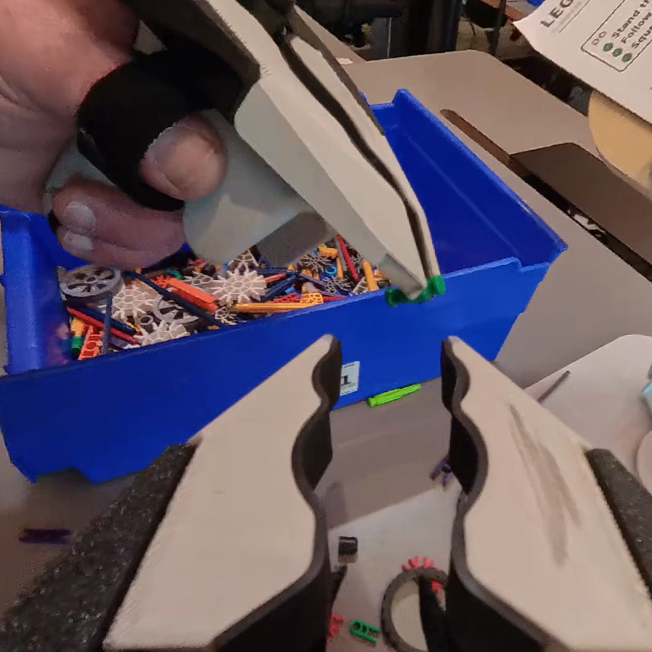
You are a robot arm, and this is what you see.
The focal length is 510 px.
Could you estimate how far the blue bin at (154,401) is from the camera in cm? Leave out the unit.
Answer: 25.4
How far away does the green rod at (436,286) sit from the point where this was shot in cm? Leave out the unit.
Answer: 14.5
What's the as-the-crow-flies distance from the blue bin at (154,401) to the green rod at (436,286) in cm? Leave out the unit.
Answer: 16.2
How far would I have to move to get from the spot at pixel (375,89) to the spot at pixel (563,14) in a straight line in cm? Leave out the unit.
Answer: 42.8
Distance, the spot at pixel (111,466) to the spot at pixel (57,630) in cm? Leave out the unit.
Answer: 23.4
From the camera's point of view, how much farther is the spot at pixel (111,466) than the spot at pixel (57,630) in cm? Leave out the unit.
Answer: 21.7
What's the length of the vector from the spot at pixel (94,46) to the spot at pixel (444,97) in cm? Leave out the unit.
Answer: 59.9
